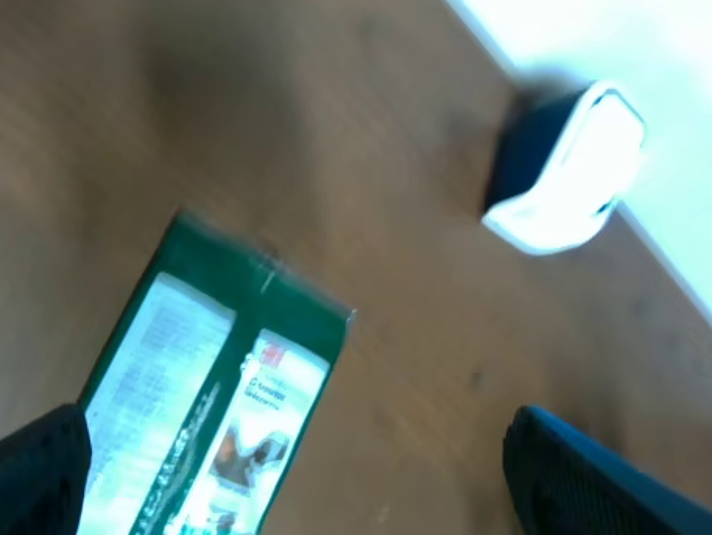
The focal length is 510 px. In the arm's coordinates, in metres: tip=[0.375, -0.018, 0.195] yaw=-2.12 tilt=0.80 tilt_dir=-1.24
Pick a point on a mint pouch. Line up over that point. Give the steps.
Mint pouch: at (204, 386)
Spot straight below the gripper: (79, 359)
Error right in the image ≈ 0.065 m
Error up in the image ≈ -0.016 m
Image right, in the arm's axes = (cos(yaw), sin(yaw)) = (cos(-2.12), sin(-2.12)) = (-0.522, -0.853)
Image up, in the arm's axes = (-sin(yaw), cos(yaw)) = (0.853, -0.522)
Move = error right · image right + error up · image up = 0.065 · (-0.522, -0.853) + (-0.016) · (0.853, -0.522) = (-0.048, -0.047) m
Target = tip + move = (0.375, -0.018) + (-0.048, -0.047) = (0.327, -0.065) m
Length of the move = √((-0.048)² + (-0.047)²) = 0.067 m
Lined up before moving (within 0.02 m)? 0.067 ≥ 0.02, so no
